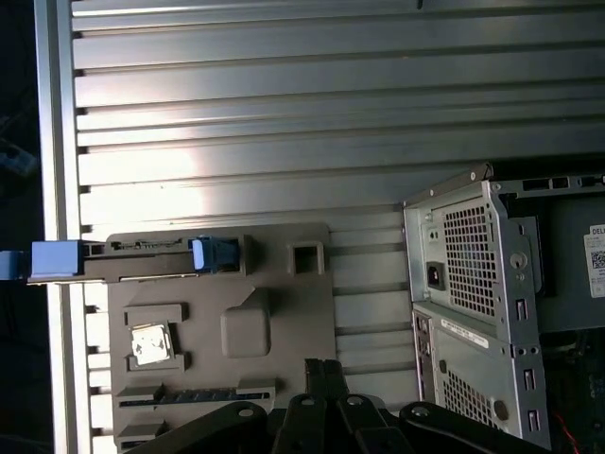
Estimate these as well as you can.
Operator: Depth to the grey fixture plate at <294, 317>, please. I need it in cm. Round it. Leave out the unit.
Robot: 37
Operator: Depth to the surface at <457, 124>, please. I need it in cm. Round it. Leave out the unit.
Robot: 38
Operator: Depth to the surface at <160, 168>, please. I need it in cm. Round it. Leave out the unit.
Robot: 37
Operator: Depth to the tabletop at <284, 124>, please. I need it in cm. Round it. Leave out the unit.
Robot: 38
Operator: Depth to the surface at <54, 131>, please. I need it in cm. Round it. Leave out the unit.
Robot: 37
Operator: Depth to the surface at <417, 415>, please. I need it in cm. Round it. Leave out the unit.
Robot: 10
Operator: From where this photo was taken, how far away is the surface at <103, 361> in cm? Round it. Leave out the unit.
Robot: 36
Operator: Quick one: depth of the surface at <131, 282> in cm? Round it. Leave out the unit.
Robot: 36
